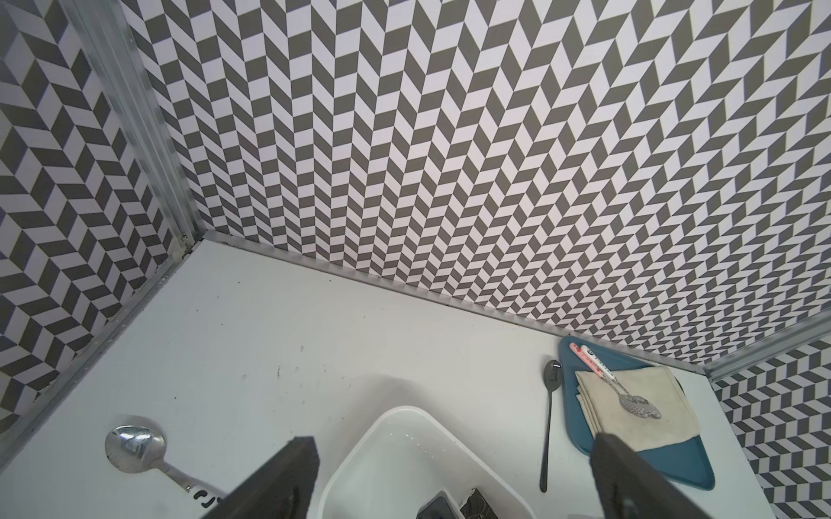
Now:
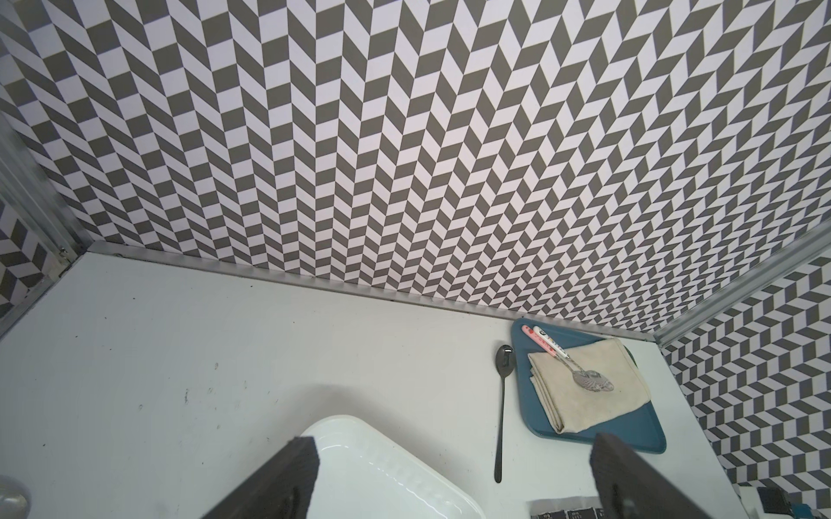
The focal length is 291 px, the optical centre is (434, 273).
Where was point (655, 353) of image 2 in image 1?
[705, 387]
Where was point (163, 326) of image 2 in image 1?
[256, 307]
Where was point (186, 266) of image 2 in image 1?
[276, 257]
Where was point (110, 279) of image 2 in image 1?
[216, 263]
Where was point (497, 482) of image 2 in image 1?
[543, 491]
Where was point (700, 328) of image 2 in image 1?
[757, 367]
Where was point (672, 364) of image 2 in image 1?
[723, 401]
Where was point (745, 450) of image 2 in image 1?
[803, 502]
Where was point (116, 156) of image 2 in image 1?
[239, 161]
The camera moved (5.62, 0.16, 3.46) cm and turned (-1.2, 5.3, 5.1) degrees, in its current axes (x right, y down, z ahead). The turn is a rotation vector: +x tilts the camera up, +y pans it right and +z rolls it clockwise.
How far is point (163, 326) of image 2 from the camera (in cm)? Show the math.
Match in image 1: (256, 307)
Lens distortion: small
Corrected for the turn = (256, 307) rotated by (1.2, -5.3, -5.1) degrees = (221, 321)
Shift in x = 221 − 163 = 58 px
Pixels from centre = 221 − 434 = -213 px
Depth = (focal length × move right − pixels from centre × move ahead) ÷ shift = (291 × 5.62 − (-213) × 3.46) ÷ 58 = (1635.42 − (-736.98)) ÷ 58 = 2372.4 ÷ 58 = 40.9 cm
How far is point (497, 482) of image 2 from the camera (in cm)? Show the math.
Match in image 1: (543, 491)
Lens distortion: small, but non-square pixels can throw off triangulation
Depth by eye ≈ 41.9 cm
